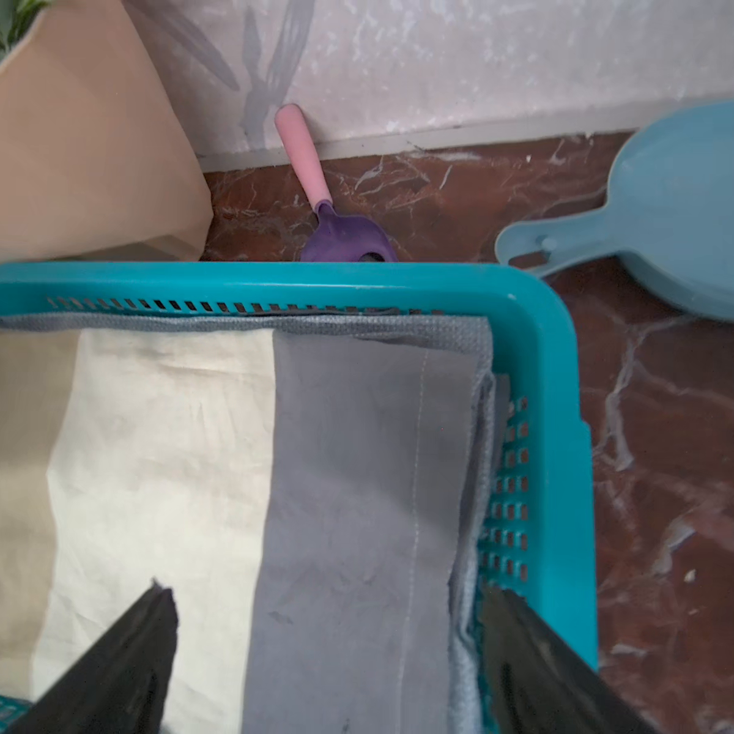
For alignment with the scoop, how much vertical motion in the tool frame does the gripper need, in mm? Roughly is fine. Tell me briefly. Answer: Approximately 75 mm up.
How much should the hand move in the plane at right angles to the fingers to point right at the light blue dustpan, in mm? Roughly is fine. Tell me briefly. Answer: Shift it 240 mm right and 52 mm up.
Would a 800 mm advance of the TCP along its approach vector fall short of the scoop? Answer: nope
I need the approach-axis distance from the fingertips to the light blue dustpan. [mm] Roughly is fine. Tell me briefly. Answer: That'd be 208 mm.
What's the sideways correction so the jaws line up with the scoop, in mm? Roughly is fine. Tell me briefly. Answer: 22 mm left to line up with the scoop.
